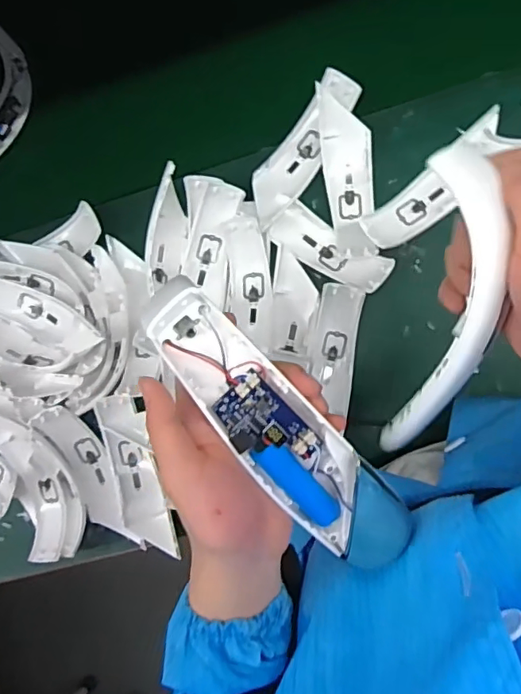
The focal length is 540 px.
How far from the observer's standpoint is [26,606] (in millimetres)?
1412

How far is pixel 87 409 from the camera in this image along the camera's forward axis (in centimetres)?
58.0

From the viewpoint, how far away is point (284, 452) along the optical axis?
12.19 inches

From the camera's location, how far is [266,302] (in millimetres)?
585

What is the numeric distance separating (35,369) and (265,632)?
0.404 metres

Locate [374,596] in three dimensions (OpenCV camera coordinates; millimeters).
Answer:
(68, 149, 323)

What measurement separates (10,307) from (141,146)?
0.503 m

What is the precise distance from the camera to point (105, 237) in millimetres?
609

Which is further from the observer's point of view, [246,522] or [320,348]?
[320,348]

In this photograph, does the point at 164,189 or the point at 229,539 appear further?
the point at 164,189

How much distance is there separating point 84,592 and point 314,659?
1403mm

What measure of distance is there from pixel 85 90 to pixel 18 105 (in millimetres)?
275

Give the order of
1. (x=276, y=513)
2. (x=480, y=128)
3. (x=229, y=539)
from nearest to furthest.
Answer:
(x=229, y=539), (x=276, y=513), (x=480, y=128)

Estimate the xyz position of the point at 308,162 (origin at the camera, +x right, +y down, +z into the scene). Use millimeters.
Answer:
(53, -203, 597)

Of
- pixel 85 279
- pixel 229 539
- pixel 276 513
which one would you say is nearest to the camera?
pixel 229 539

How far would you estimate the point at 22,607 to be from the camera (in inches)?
55.31

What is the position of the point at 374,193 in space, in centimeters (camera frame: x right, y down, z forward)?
(12.2, -16.4, 58.1)

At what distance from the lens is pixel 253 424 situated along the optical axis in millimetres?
301

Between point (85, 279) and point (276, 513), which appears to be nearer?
point (276, 513)

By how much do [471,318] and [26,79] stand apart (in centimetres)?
63.1

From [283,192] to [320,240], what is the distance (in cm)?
6.8

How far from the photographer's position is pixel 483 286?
0.897ft

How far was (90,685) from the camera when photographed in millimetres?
1432
